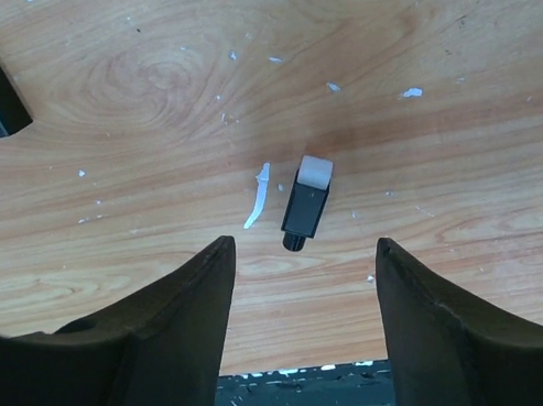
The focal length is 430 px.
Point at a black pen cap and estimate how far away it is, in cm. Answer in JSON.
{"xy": [307, 205], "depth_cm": 15.6}
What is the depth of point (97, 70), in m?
0.149
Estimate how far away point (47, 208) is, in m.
0.186
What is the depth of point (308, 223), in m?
0.160
